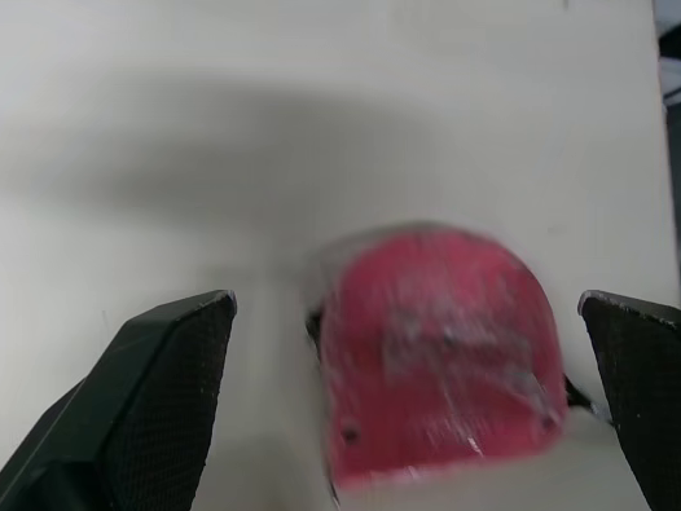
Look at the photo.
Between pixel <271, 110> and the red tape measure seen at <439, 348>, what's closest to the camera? The red tape measure seen at <439, 348>, I think.
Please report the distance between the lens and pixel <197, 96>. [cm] 14.0 centimeters, roughly.
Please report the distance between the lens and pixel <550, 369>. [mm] Roughly 104 millimeters.
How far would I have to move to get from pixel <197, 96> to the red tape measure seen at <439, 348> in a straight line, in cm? The distance is about 9.4 centimeters.
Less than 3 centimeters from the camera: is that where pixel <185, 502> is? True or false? false
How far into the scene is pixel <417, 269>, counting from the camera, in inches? Around 4.3 inches.
